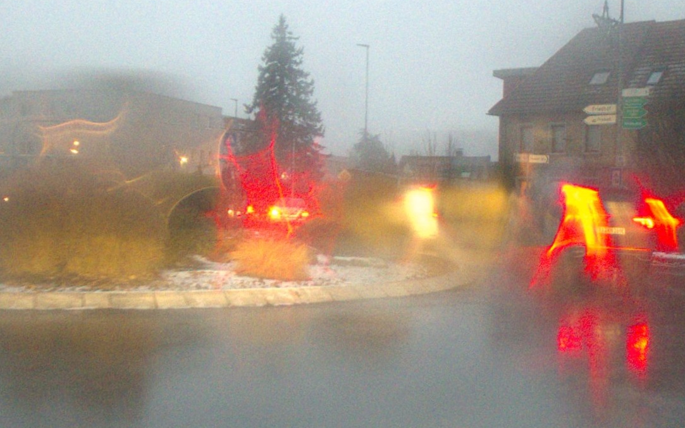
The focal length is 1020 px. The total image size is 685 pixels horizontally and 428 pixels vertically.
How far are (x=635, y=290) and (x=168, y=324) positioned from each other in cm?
917

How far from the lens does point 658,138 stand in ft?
112

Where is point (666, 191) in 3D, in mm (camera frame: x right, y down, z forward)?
(10271, -669, 32571)

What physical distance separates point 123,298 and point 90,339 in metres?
1.23

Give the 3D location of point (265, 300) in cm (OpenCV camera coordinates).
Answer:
(-91, 98, 1209)

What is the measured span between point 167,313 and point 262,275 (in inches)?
77.9

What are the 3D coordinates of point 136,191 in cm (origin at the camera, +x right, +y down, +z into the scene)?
(-251, -26, 1238)

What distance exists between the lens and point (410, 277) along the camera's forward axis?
47.7ft

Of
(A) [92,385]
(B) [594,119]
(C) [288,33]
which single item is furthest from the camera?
(C) [288,33]

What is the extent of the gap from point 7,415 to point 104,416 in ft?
3.69

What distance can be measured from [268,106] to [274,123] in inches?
62.8

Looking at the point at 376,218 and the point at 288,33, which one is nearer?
the point at 376,218

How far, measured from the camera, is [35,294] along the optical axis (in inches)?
435

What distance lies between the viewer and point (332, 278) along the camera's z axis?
44.2 ft

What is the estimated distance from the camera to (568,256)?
17659 millimetres

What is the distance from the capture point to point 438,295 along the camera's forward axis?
14.3m

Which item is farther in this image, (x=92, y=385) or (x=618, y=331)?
(x=618, y=331)

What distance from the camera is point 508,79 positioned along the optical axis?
6653cm

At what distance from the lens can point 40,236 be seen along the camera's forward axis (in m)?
12.1

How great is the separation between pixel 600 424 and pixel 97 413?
19.2 metres

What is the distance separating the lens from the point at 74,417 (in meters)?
12.2

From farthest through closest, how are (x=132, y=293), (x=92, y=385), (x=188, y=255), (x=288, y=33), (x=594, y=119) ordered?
(x=288, y=33) → (x=594, y=119) → (x=188, y=255) → (x=92, y=385) → (x=132, y=293)

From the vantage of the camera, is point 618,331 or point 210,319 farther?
point 618,331
